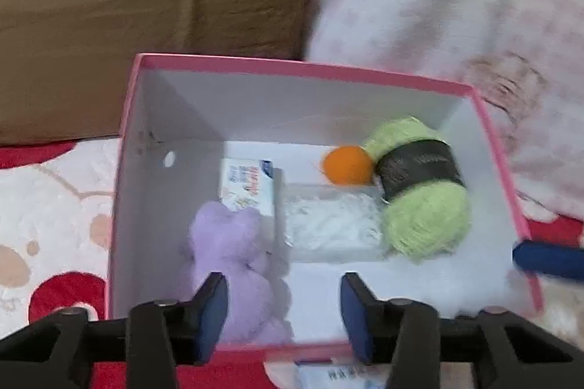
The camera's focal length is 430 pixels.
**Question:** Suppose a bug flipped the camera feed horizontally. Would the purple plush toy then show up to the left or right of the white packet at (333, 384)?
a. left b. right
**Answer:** b.

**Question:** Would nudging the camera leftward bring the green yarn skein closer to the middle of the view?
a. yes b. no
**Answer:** b.

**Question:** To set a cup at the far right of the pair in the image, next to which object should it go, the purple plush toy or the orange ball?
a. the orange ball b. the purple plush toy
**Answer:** a.

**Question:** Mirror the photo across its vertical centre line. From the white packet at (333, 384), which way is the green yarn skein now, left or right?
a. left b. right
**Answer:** a.

